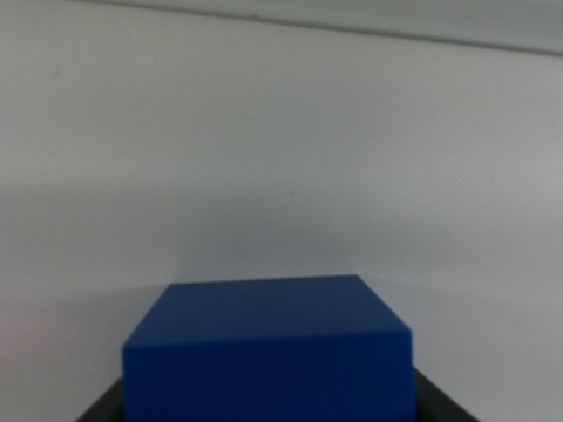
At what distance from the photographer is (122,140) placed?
13.7 cm

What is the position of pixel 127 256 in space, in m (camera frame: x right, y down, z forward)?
(-0.041, 0.012, 0.141)

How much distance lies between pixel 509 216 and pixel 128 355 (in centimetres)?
10.1

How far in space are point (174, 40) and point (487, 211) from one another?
0.300 ft

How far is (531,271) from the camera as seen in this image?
14.0cm

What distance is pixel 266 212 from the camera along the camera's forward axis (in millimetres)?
139

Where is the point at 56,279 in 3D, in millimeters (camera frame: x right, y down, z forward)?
(-59, 18, 141)

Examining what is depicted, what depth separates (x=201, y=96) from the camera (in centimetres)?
13.6

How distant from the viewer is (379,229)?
139mm

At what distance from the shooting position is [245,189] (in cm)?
13.8

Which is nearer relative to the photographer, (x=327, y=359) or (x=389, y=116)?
(x=327, y=359)

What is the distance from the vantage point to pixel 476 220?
138 millimetres

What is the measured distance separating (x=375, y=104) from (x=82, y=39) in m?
0.076

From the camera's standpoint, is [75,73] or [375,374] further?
[75,73]

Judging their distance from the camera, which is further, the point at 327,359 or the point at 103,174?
the point at 103,174

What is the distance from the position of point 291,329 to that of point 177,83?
74mm

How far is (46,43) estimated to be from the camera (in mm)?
134

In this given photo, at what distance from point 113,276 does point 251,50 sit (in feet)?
0.227

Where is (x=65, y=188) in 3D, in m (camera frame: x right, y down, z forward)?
(-0.056, -0.006, 0.138)

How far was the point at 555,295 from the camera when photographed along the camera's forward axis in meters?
0.141

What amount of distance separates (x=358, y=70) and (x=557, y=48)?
0.164 feet
